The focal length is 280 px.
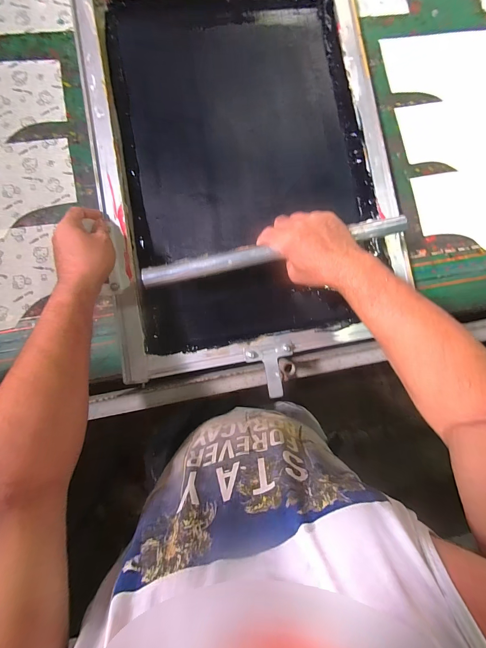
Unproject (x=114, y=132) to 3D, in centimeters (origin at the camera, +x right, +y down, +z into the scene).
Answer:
(-23.3, -35.1, 48.5)

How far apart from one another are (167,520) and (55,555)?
92 mm

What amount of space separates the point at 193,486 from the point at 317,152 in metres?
0.589

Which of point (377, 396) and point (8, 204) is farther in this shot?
point (377, 396)

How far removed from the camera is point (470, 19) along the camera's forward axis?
571mm

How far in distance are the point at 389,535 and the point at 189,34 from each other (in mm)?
797

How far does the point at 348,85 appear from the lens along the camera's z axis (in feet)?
1.707

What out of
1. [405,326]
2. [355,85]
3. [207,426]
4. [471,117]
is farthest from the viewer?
[471,117]

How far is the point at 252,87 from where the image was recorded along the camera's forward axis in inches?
20.43

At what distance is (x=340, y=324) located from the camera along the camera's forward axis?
1.677 feet

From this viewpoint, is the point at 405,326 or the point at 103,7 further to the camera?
the point at 103,7

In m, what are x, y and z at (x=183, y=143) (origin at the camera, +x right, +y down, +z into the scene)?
(-0.112, -0.345, 0.506)

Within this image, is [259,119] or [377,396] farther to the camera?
[377,396]

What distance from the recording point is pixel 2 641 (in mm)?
201

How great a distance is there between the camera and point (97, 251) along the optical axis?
392 mm

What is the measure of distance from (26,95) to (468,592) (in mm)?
831

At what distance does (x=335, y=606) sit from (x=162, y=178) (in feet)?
1.898

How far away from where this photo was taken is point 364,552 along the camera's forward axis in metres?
0.211

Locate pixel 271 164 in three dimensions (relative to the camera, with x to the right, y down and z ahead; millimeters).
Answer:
(55, -310, 517)

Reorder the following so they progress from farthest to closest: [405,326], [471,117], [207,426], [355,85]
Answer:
[471,117] > [355,85] > [207,426] > [405,326]

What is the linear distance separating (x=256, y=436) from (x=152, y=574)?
0.187 meters

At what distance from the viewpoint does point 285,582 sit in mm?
214

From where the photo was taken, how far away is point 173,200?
50.5cm
